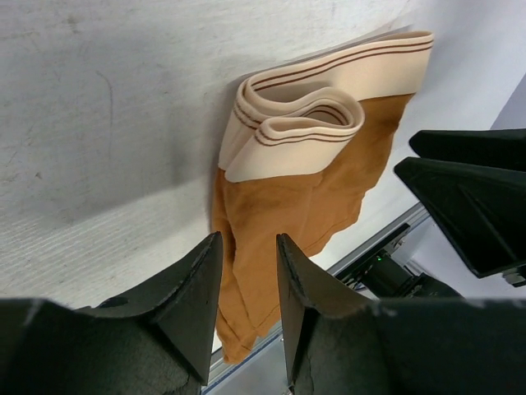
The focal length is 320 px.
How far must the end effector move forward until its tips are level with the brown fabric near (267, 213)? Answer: ~3.2 cm.
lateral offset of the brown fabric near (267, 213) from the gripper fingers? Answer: Right by 0.8 cm.
